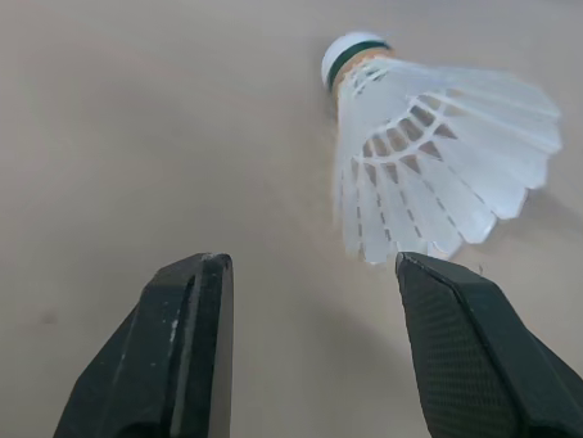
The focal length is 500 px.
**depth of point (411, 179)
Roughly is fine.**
7 inches or so.

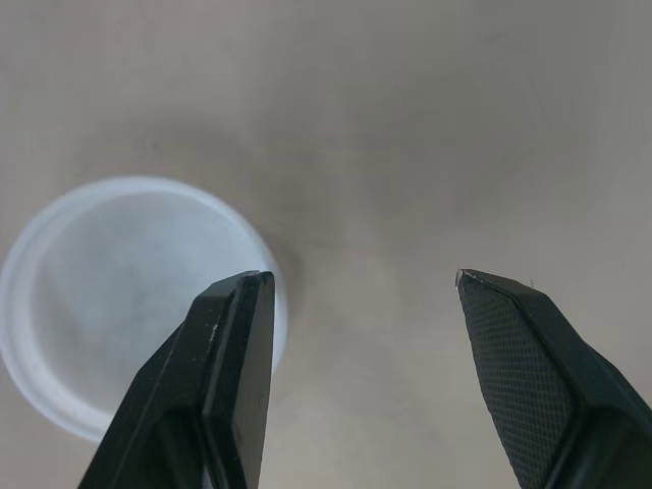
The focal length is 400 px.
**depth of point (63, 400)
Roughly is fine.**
4 inches or so.

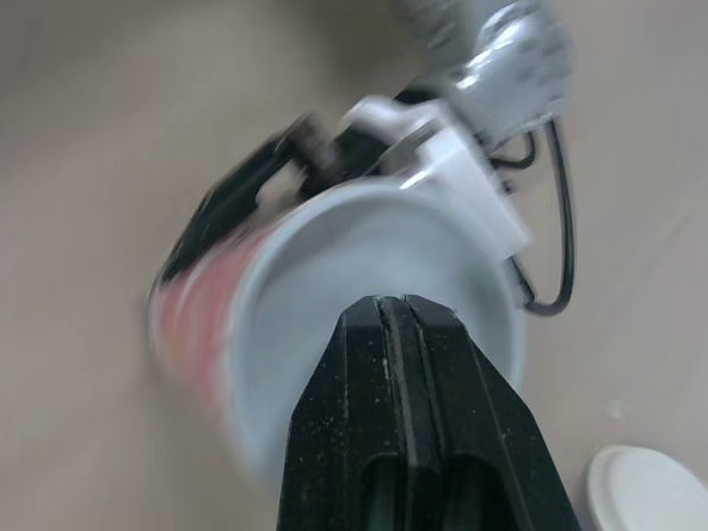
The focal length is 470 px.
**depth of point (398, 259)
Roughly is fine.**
4 inches or so.

